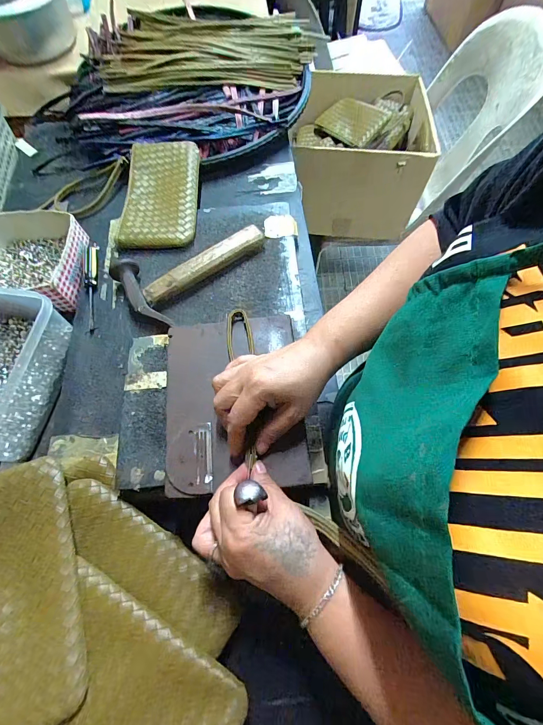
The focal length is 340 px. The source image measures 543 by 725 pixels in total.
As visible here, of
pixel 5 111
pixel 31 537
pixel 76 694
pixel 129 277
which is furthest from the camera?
pixel 5 111

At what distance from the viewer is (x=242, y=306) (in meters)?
0.44

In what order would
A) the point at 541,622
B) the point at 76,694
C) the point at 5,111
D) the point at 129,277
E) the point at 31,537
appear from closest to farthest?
1. the point at 541,622
2. the point at 76,694
3. the point at 31,537
4. the point at 129,277
5. the point at 5,111

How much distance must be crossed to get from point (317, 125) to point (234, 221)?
58.3cm

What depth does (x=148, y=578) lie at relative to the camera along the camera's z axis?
303 mm

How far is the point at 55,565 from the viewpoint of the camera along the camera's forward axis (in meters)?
0.29

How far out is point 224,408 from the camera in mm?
296

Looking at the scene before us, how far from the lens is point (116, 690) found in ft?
0.89

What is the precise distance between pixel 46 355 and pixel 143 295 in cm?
14.8

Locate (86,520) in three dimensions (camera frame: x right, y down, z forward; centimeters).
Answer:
(-17.7, 15.1, 32.1)

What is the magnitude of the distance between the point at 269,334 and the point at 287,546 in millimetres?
204

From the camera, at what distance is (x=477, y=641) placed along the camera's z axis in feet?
0.45

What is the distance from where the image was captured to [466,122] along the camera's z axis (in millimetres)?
1770

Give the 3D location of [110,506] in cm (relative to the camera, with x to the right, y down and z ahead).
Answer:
(-15.6, 14.0, 32.5)

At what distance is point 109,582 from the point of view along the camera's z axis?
30.1 cm

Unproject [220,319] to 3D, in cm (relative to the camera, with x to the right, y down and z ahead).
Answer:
(-6.8, -5.7, 44.0)

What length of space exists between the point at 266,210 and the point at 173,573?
475 mm

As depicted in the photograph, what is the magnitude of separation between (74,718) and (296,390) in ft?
1.02

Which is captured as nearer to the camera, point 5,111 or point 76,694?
point 76,694

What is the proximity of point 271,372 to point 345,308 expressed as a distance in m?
0.09

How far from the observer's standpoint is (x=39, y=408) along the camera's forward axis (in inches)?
15.97

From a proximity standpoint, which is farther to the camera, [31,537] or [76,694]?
[31,537]
